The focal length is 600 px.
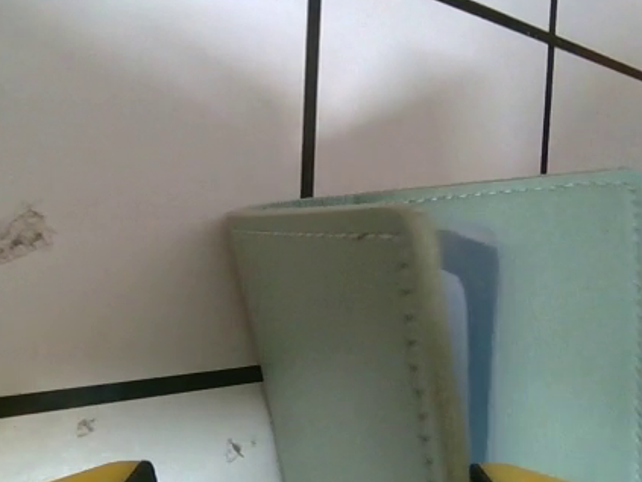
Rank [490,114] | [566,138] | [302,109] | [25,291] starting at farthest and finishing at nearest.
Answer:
[566,138]
[490,114]
[302,109]
[25,291]

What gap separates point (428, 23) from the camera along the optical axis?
16.8 centimetres

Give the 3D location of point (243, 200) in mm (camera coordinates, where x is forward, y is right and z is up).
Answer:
(133, -17, 9)

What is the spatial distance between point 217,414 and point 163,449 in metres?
0.01

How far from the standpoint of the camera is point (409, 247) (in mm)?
70

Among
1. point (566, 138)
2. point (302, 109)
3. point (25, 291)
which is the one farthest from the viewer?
point (566, 138)

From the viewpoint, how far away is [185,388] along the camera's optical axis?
0.411 feet

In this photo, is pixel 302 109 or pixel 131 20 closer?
pixel 131 20

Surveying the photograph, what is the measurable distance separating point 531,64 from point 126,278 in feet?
0.49

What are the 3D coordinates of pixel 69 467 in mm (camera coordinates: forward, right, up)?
(111, -48, -43)

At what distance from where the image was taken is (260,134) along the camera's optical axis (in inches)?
5.32

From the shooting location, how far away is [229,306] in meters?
0.13

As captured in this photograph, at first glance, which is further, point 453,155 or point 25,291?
point 453,155

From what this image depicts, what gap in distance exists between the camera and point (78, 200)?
0.11 metres

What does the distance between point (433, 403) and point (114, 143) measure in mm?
78

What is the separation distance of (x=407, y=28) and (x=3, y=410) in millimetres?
132

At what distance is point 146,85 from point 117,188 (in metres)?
0.02

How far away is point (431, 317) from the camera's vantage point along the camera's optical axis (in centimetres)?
7.0

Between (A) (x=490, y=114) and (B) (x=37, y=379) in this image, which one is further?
(A) (x=490, y=114)

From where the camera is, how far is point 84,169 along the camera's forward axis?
111 mm

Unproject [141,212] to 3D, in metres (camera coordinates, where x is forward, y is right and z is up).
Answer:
(0.118, -0.035, 0.005)

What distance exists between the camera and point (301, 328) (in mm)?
106
